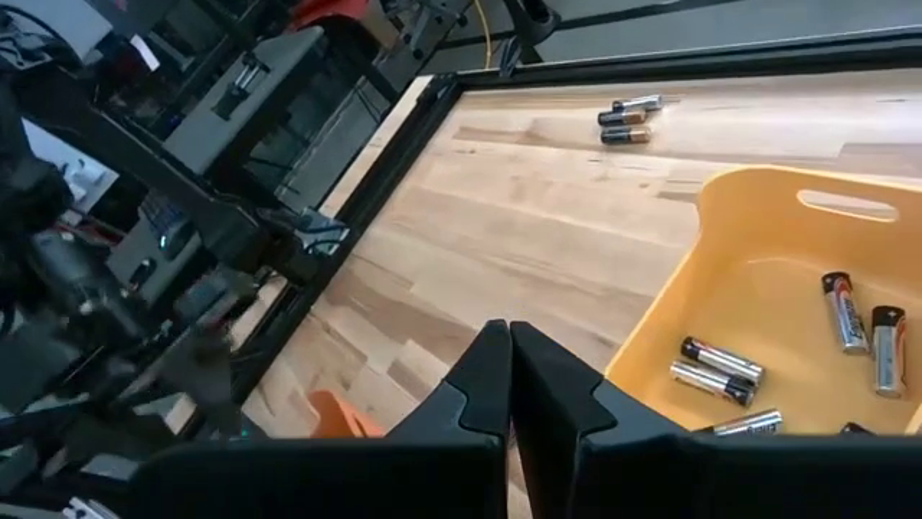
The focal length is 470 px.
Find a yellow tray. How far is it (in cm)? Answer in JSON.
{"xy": [741, 300], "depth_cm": 32.0}
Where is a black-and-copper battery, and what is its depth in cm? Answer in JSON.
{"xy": [888, 316], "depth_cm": 26.0}
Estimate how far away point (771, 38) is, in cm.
155.1
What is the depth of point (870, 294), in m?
0.276
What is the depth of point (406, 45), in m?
3.437
